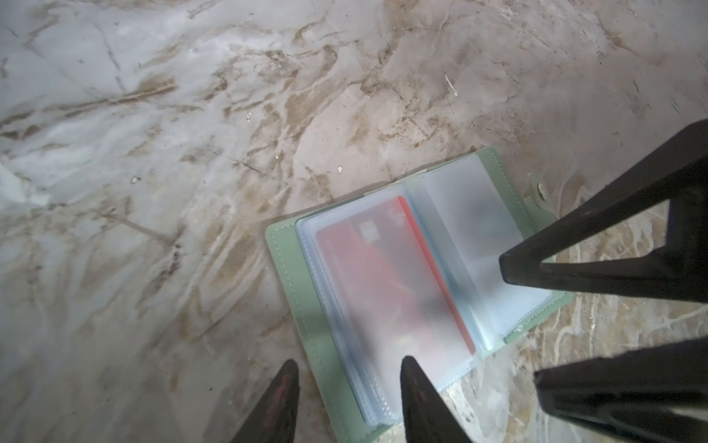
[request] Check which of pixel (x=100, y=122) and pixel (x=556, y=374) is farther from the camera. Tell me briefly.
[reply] pixel (x=100, y=122)
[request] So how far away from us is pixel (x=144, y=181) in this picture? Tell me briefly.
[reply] 12.3 cm.
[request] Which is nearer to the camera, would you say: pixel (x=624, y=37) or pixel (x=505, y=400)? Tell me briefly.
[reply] Pixel (x=505, y=400), I think.
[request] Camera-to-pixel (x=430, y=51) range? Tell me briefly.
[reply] 18.7 cm, roughly.
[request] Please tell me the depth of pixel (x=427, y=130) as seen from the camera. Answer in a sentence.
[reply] The camera is 16.9 cm from pixel (x=427, y=130).
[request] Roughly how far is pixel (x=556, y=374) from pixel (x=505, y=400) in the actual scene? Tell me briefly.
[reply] About 8.7 cm apart.
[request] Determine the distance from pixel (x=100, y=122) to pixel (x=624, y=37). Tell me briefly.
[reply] ~44.0 cm
